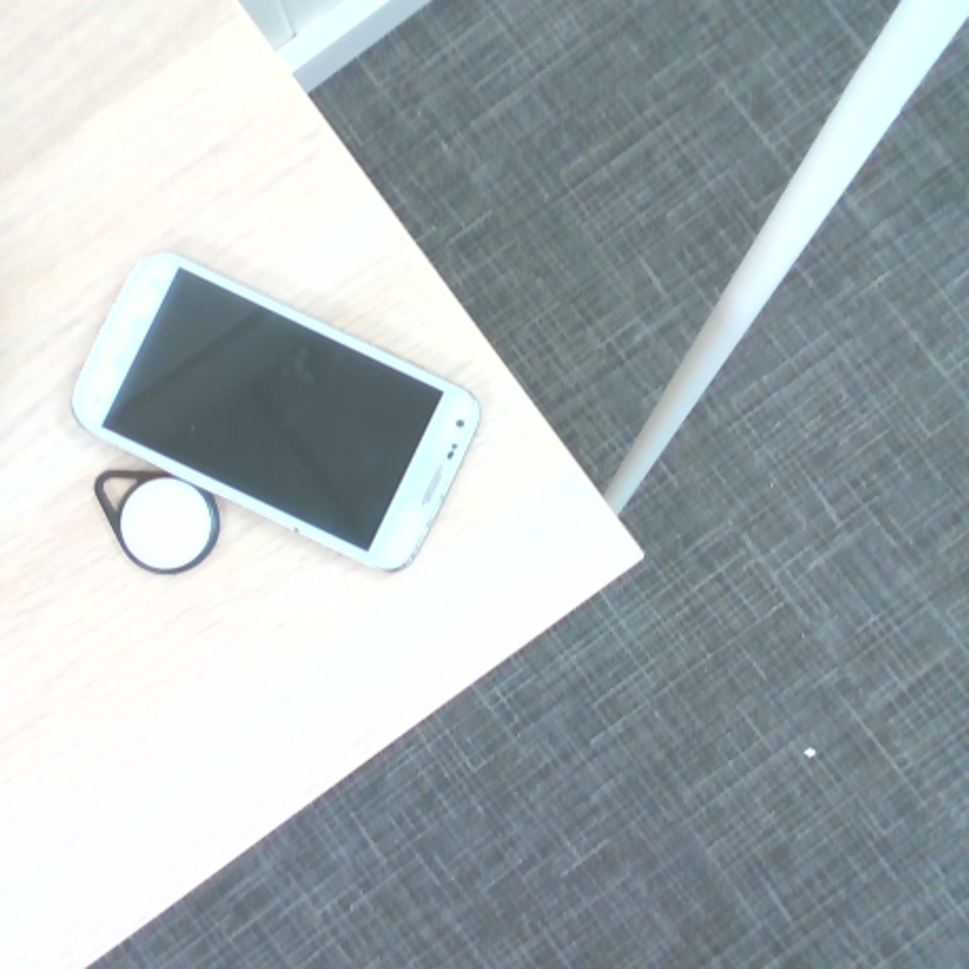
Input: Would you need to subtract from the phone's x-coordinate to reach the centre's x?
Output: no
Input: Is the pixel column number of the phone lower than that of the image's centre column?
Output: yes
